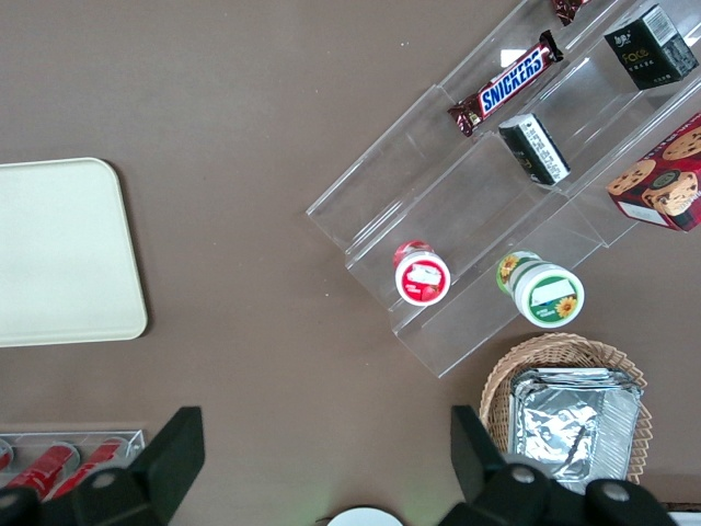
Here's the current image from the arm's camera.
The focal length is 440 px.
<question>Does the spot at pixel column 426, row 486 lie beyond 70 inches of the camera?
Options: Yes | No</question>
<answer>No</answer>
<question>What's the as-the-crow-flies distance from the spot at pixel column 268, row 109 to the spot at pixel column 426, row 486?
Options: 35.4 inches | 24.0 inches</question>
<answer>24.0 inches</answer>
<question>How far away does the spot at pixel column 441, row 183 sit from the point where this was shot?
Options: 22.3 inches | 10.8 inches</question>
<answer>22.3 inches</answer>
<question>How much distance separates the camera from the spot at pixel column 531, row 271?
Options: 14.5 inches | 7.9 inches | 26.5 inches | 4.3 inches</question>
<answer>14.5 inches</answer>
